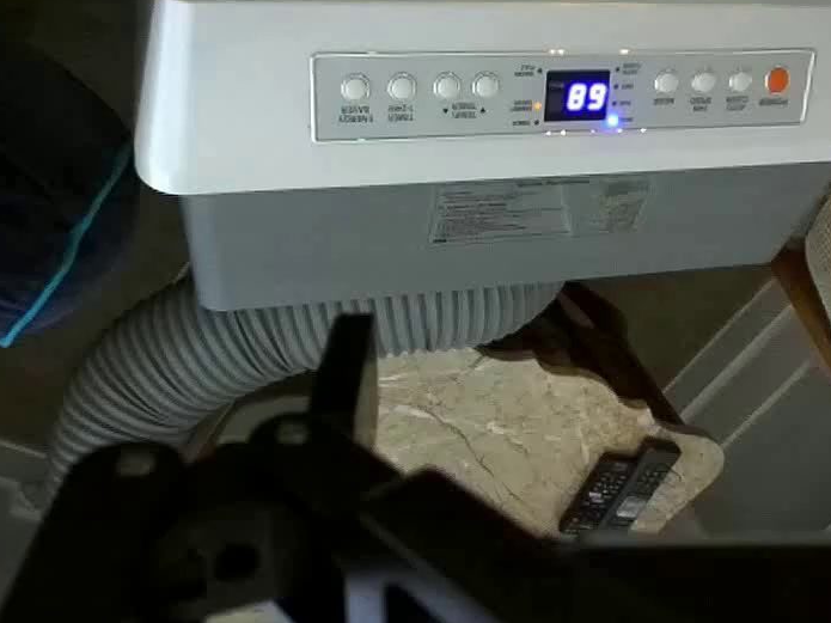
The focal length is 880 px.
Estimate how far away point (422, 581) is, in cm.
8.5
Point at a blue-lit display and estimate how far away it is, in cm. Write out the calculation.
Pixel: (575, 87)
Opposite edges: (547, 95), (609, 95)
Apparent span = 609 - 547 = 62 px
Physical span ≈ 3.8 cm
Depth = focal length * physical span / apparent span = 880 * 3.8 / 62 = 53.9 cm
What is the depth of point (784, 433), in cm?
132.3
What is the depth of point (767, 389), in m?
1.360
